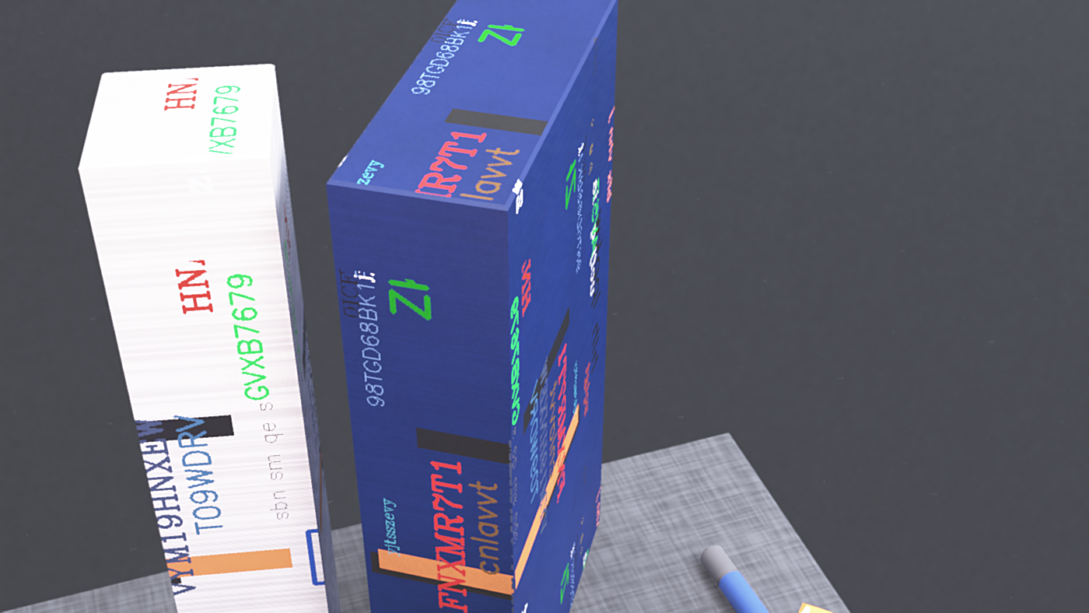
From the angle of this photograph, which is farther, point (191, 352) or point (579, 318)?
point (579, 318)

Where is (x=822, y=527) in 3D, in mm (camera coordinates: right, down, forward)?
(331, 264, 1746)

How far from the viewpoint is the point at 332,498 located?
178.4 cm

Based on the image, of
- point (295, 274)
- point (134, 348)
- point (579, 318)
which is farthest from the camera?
point (579, 318)

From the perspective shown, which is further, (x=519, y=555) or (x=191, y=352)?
(x=519, y=555)

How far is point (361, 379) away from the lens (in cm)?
33.3

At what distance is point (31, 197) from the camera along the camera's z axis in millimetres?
2315

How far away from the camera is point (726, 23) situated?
2802 millimetres

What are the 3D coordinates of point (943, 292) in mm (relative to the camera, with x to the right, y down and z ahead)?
(577, -20, 2119)

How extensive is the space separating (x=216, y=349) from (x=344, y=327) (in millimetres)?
33

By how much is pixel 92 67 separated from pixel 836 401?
1514 mm

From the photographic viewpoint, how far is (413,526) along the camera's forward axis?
0.358 metres

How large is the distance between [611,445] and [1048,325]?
0.670 m

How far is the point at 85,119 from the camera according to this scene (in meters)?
2.509

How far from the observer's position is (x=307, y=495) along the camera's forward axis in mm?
367

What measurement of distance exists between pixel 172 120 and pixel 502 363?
0.292 ft

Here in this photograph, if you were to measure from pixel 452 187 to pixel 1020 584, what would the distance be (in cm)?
152.5

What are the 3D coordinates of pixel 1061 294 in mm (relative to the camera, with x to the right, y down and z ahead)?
(746, -17, 2117)

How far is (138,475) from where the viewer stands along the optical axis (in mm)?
1814

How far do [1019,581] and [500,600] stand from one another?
144.6 cm

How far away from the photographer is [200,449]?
35.4cm

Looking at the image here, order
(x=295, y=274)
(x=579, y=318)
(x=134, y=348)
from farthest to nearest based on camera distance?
(x=579, y=318) → (x=295, y=274) → (x=134, y=348)

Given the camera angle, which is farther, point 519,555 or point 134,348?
point 519,555
